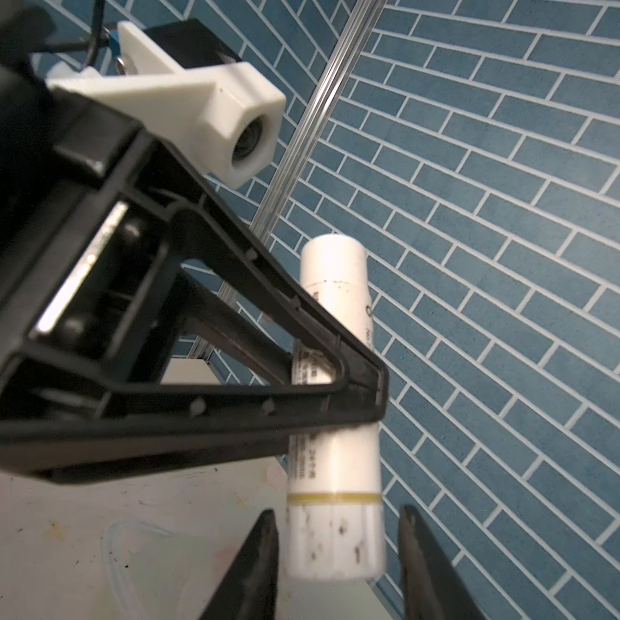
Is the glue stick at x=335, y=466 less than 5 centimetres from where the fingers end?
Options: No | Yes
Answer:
Yes
